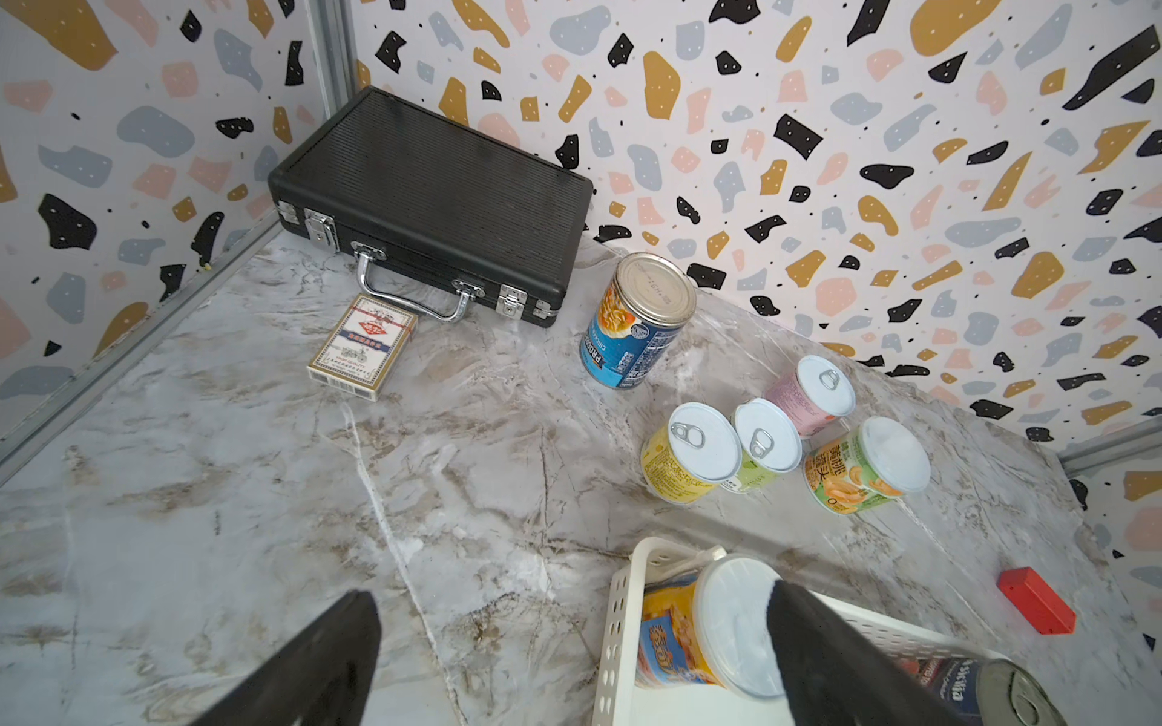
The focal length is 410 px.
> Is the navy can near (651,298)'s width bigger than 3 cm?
Yes
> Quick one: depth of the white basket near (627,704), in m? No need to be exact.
0.24 m
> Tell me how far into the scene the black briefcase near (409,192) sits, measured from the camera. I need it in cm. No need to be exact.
42 cm
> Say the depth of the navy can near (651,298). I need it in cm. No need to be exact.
38 cm
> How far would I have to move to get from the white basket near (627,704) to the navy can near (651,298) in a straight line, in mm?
286 mm
